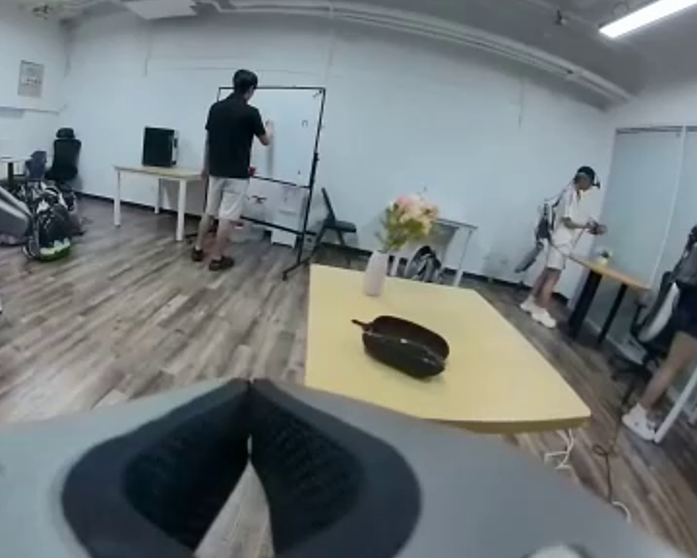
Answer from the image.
Estimate depth: the spot at pixel [215, 109]. In m, please. Just the number.

1.88

Quick one: depth of the spot at pixel [212, 250]? In m, please. Just the number.

2.66

Give a pixel on any case, and its distance along the optical axis in m.

[409, 345], 0.61 meters

